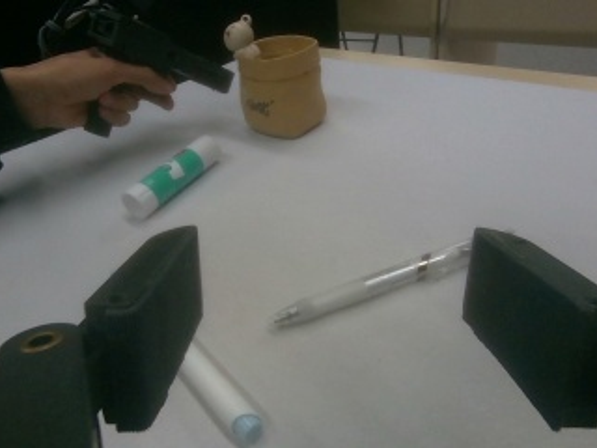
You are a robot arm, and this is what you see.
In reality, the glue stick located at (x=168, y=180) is 2.5 centimeters wide.
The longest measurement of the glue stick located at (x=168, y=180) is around 9.7 centimeters.
